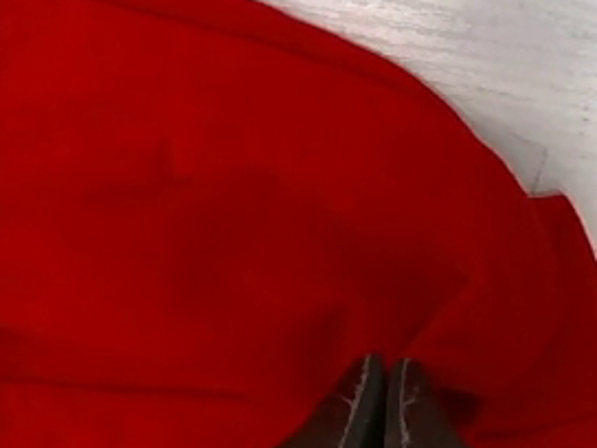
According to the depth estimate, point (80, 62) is 180 mm from the camera.
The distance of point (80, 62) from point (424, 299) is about 83 mm.
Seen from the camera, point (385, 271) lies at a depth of 170 mm.
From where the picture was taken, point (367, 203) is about 169 mm away.
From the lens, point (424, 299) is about 168 mm away.
